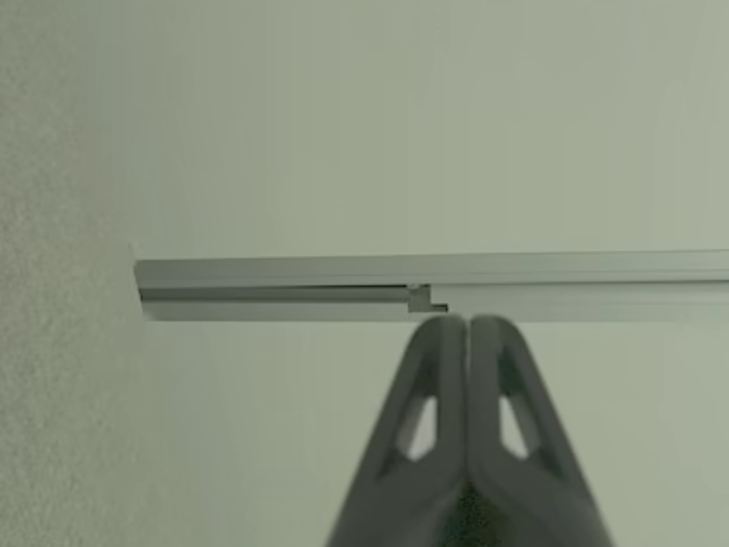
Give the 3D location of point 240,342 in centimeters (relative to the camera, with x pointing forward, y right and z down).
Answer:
(80.9, -10.4, 6.0)

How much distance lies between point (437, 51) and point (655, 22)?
16.5 cm

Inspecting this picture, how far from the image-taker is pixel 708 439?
0.798m

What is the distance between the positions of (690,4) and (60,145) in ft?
1.539

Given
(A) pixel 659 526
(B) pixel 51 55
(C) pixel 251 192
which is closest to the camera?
(B) pixel 51 55

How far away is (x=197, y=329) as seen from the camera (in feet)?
2.656

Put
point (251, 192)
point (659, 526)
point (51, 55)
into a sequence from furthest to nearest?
point (659, 526) → point (251, 192) → point (51, 55)

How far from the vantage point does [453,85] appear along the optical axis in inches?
26.69

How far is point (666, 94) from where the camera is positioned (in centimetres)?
65.9

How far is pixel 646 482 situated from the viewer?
825mm

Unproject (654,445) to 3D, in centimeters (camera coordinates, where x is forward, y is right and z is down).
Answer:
(80.7, 27.6, 16.2)

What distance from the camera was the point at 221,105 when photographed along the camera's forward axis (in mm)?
705

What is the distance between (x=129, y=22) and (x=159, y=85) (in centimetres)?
5.0

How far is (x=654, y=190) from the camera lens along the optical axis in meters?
0.697

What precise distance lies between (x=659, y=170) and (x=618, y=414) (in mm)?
242

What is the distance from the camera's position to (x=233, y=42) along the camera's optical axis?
2.236 ft

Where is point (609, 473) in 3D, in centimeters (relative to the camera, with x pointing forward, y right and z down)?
(81.8, 23.5, 19.0)

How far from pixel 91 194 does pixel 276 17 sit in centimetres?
32.1

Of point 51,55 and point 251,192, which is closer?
point 51,55

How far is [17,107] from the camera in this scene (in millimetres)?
329

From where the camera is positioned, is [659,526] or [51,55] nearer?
[51,55]

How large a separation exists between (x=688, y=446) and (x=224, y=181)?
48.5 cm
